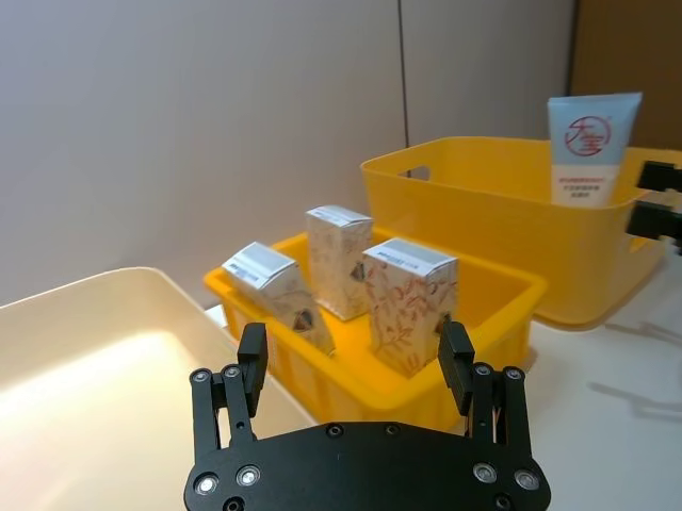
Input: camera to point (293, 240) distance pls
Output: ~444 mm
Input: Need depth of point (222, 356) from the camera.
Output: ~298 mm
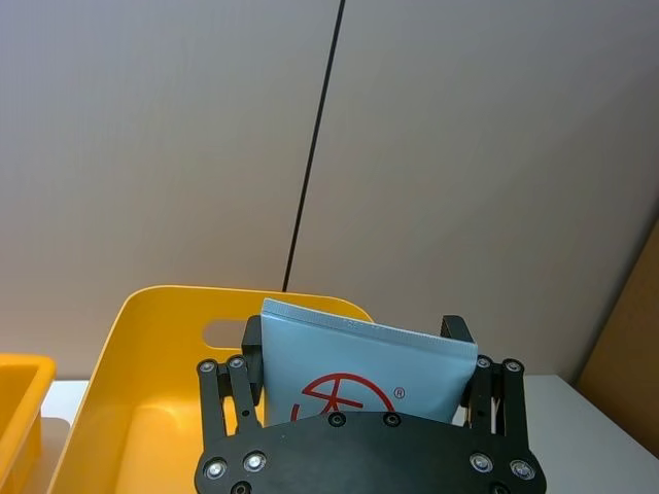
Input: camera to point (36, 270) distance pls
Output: ~333 mm
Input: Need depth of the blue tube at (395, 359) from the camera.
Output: ~144 mm
